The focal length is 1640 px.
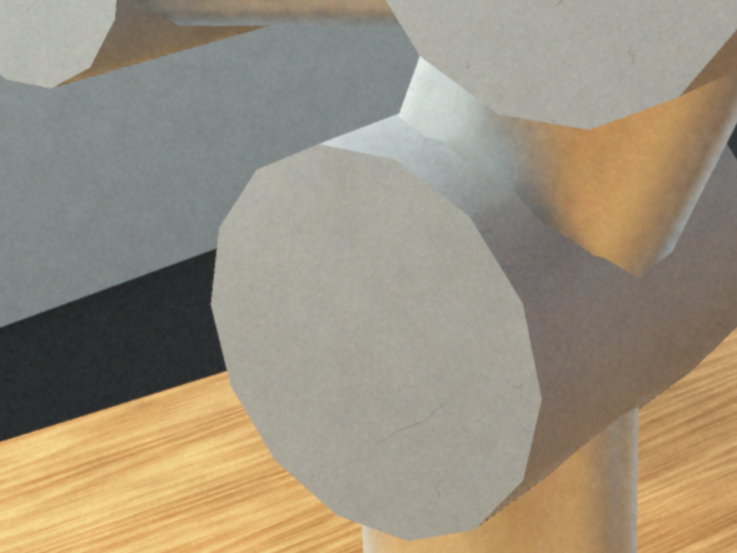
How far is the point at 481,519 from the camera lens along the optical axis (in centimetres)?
40.9

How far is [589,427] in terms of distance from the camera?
417 mm

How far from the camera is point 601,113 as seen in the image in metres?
0.35

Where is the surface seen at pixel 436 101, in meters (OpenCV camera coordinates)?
(0.017, -0.043, 0.402)

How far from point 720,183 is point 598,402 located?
0.08m

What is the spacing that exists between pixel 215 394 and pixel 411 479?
37.5 centimetres

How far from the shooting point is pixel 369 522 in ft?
1.43

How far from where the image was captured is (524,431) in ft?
1.28

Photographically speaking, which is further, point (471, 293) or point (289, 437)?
point (289, 437)

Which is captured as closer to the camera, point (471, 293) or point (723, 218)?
point (471, 293)

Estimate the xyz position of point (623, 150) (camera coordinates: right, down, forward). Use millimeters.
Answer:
(60, -30, 385)

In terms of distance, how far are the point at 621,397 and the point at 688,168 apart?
6.6cm

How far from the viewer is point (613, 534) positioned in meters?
0.46

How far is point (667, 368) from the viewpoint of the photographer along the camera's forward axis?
44.5 centimetres

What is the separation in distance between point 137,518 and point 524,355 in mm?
331

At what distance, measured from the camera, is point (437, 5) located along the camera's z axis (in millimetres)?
368

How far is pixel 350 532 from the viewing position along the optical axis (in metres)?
0.66

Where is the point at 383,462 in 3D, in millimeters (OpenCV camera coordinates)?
(4, 48, 424)

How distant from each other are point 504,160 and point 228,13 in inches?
6.58

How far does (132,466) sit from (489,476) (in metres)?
0.35
